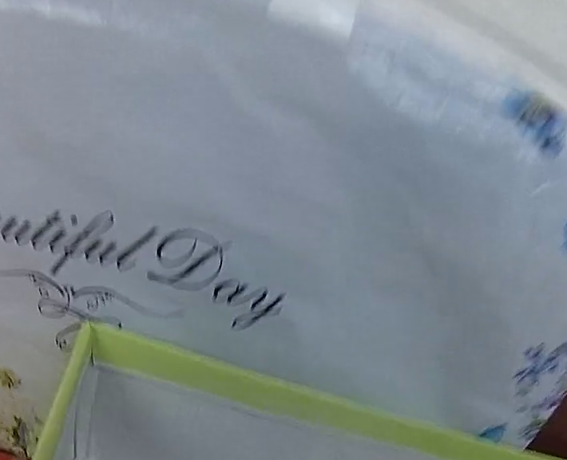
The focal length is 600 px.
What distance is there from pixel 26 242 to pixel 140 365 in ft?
0.240

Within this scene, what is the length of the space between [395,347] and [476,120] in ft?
0.343

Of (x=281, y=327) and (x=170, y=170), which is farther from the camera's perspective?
(x=281, y=327)

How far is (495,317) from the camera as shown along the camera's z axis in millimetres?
246

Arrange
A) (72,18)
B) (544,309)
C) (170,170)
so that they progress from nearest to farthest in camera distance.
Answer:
(72,18) → (170,170) → (544,309)

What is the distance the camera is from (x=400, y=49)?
20.1cm

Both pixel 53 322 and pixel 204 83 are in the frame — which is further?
pixel 53 322

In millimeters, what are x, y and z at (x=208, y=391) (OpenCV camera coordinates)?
(-34, 71, 255)

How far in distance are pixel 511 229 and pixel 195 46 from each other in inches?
5.53

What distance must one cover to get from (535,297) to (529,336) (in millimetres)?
21

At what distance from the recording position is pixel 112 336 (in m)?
0.244

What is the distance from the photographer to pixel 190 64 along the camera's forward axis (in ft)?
0.661

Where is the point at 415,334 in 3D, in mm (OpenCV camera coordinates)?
(57, 45, 250)

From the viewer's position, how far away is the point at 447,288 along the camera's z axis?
0.240 metres

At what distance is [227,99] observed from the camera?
207 mm

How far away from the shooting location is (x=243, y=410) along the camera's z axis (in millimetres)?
259

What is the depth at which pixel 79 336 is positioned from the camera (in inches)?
9.28

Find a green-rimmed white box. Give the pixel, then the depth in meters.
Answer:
(315, 402), 0.257 meters
